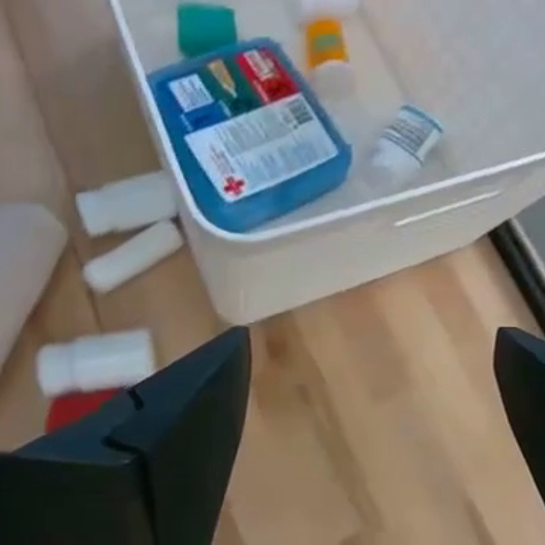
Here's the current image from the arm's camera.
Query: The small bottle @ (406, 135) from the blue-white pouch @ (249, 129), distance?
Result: around 14 centimetres
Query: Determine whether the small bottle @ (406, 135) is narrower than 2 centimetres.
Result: nope
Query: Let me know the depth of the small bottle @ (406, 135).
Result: around 45 centimetres
